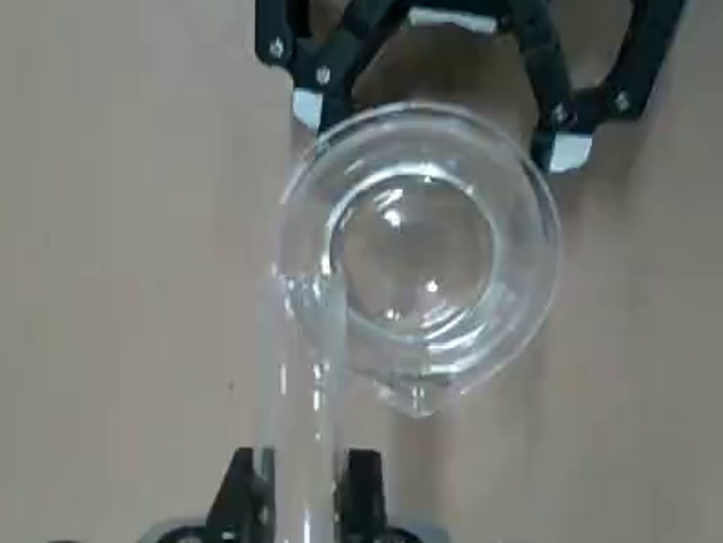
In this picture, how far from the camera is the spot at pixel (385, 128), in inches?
7.2 in
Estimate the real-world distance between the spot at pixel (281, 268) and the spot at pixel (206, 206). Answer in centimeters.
11.4 cm
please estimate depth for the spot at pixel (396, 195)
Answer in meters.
0.192 m
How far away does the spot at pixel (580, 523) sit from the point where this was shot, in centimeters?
28.2 cm
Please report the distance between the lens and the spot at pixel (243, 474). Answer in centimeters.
13.7 cm
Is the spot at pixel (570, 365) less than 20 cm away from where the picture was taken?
no
